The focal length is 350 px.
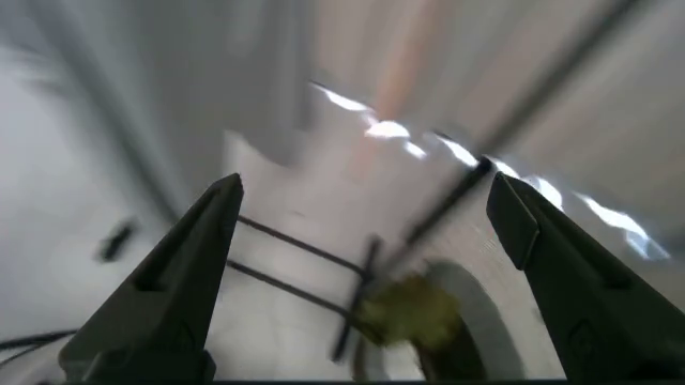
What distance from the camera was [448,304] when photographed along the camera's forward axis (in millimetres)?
613

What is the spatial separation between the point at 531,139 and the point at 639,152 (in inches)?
12.36

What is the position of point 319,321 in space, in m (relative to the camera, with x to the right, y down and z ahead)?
(-0.056, 0.388, 1.043)

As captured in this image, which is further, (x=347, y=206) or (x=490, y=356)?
(x=347, y=206)

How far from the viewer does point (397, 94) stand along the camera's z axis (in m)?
1.303

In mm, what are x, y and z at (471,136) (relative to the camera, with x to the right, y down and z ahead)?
(523, -223, 1350)

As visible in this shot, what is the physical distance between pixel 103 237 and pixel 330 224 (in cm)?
70.0

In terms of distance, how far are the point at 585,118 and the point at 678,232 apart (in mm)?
622

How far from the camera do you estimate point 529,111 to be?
3.777 ft

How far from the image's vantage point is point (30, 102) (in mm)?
1195

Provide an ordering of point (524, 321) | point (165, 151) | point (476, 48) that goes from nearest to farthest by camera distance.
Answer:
point (165, 151)
point (524, 321)
point (476, 48)

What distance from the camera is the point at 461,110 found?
1254mm

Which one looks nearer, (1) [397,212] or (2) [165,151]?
(2) [165,151]

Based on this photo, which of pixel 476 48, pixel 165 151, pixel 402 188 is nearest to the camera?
pixel 165 151

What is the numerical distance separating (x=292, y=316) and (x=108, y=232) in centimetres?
61.4

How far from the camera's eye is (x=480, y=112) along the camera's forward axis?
1248 mm

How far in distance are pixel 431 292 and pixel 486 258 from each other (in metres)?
0.293

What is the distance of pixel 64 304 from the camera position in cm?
93.6

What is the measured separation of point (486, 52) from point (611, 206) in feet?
2.732

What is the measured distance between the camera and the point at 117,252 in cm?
100.8

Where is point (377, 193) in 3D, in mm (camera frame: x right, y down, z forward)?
(146, 0, 1293)

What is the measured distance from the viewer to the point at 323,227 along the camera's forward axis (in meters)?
1.187

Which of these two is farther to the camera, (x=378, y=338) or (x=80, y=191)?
(x=80, y=191)
